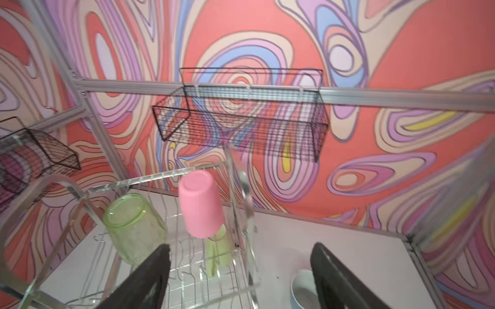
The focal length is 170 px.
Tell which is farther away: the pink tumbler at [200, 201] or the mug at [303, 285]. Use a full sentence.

Out of the pink tumbler at [200, 201] and the mug at [303, 285], the one further from the camera is the mug.

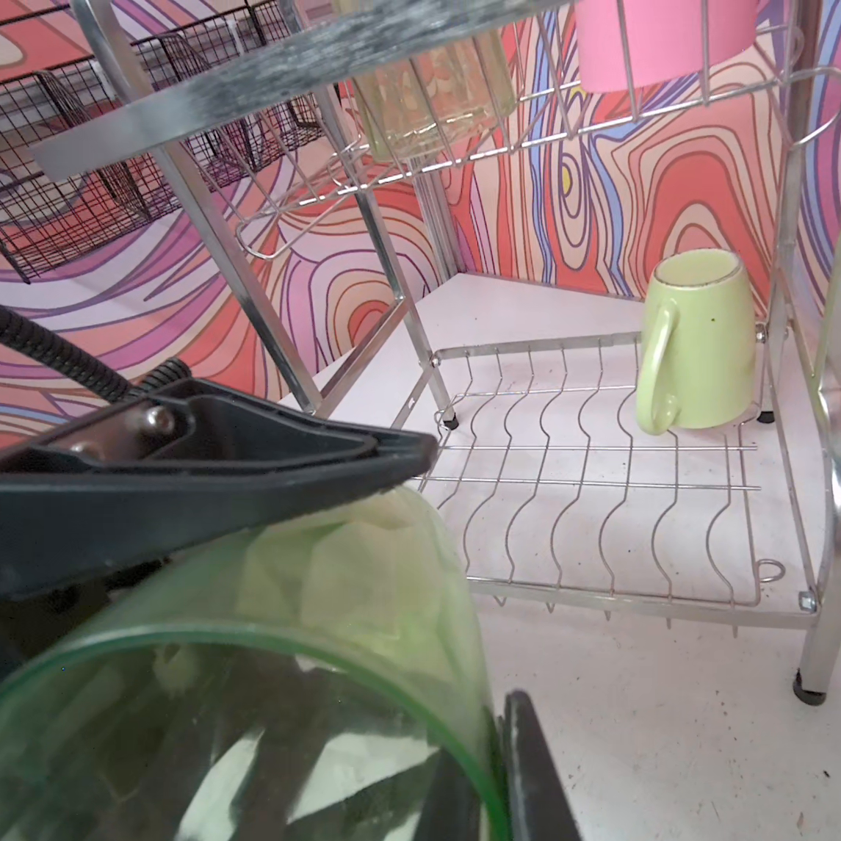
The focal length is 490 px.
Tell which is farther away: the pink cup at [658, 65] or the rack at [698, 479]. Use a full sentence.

Out of the pink cup at [658, 65] and the rack at [698, 479], the one further from the camera is the rack.

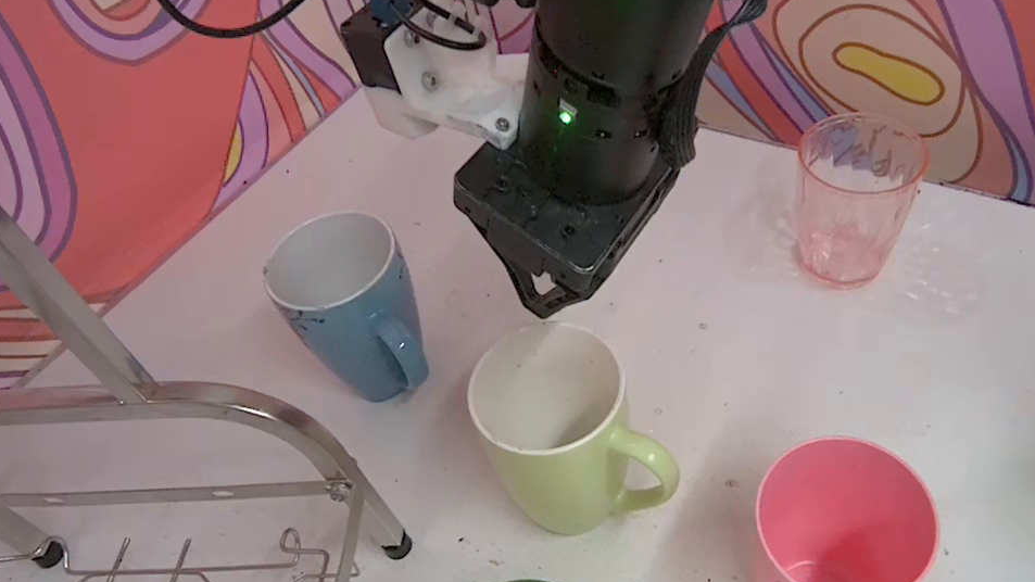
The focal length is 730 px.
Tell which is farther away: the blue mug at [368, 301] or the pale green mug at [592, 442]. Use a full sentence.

Out of the blue mug at [368, 301] and the pale green mug at [592, 442], the one further from the camera is the blue mug.

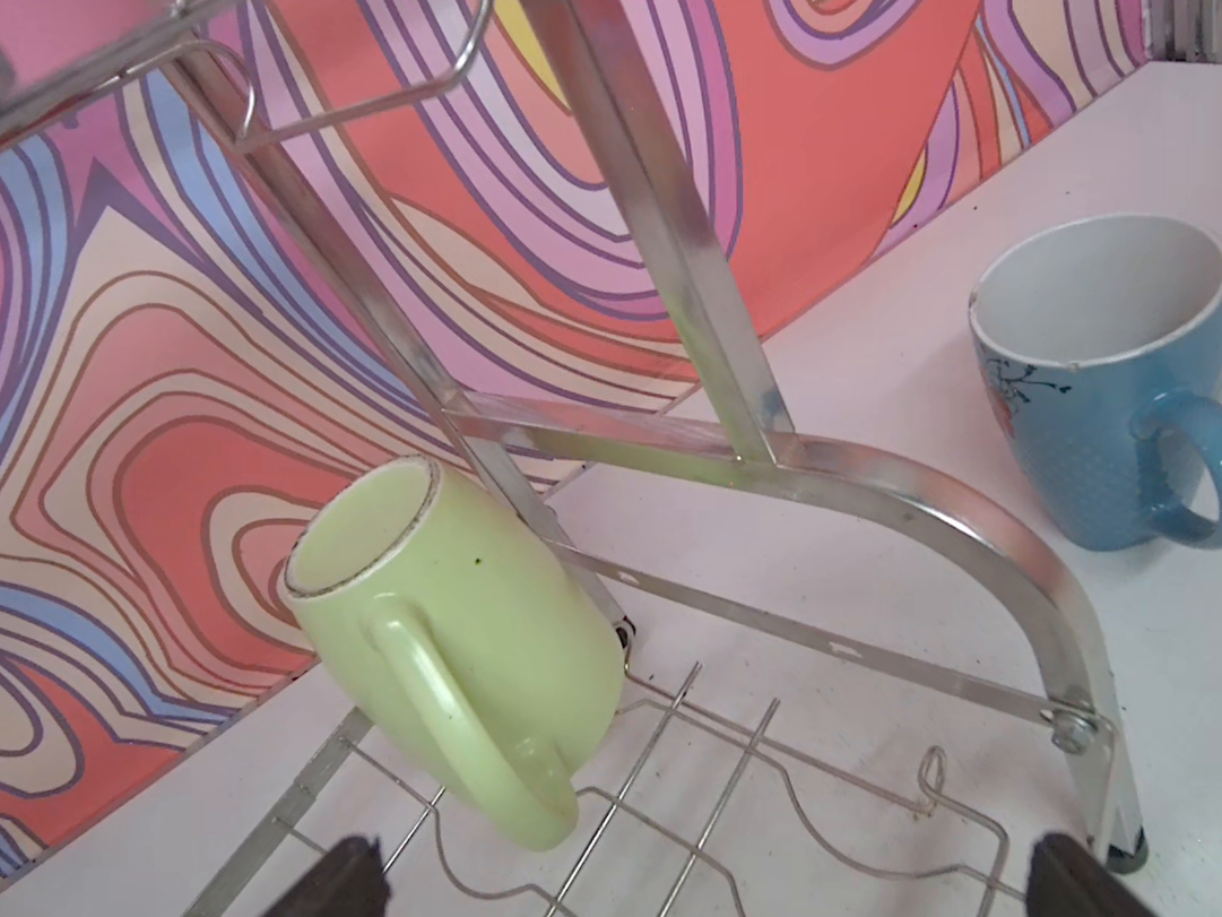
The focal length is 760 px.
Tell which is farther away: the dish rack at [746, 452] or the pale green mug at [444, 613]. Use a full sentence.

Out of the dish rack at [746, 452] and the pale green mug at [444, 613], the one further from the camera is the pale green mug.

